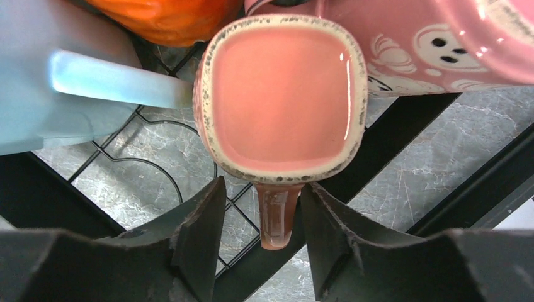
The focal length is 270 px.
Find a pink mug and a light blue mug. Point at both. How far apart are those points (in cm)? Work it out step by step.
Pink mug: at (283, 94), depth ~ 8.0 cm
Light blue mug: at (38, 94), depth ~ 9.1 cm
Difference across the image ~ 8.2 cm
Depth difference = 9.1 - 8.0 = 1.1 cm
Total distance = sqrt(difference across the image**2 + depth difference**2) = sqrt(8.2**2 + 1.1**2) = 8.3 cm
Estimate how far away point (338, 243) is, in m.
0.074
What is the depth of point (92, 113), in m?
0.130
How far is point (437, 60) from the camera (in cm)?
8.6
